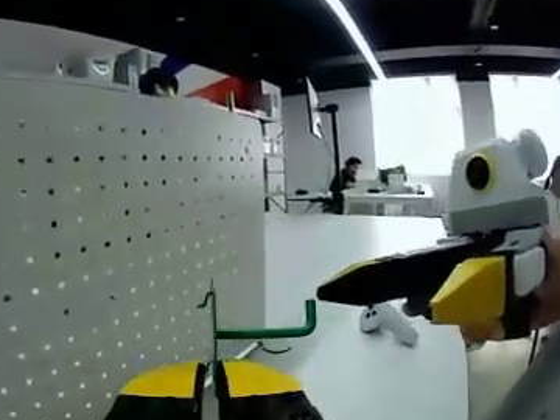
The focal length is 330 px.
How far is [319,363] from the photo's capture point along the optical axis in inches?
18.61

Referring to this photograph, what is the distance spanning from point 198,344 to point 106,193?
232 mm

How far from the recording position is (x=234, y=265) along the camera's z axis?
1.486 ft

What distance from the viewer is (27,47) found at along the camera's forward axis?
184.8 centimetres

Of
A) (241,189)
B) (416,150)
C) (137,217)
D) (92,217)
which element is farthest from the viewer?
(416,150)

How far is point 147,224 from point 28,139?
0.482 feet

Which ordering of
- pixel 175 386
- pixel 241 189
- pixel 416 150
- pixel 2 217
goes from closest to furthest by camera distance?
1. pixel 175 386
2. pixel 2 217
3. pixel 241 189
4. pixel 416 150

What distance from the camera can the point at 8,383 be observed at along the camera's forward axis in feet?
0.54

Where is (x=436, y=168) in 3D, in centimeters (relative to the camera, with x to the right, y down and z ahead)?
(268.8, -66.7, 511.7)

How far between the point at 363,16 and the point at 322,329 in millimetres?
4079

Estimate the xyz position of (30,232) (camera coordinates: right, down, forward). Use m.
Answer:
(-0.184, 0.018, 0.194)

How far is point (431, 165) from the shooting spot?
514.2cm

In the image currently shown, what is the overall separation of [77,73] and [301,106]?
3.92m

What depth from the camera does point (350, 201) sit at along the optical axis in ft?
11.71

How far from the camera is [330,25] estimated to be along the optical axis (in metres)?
3.78

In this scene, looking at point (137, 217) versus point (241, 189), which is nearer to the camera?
point (137, 217)

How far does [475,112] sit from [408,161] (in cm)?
158.1

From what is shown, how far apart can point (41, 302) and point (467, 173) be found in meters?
0.34

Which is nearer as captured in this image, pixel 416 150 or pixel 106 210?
pixel 106 210

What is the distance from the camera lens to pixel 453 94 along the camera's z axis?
4.92 metres

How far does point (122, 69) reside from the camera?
2.35m

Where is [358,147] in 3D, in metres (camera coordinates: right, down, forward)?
(1.382, -1.060, 5.516)
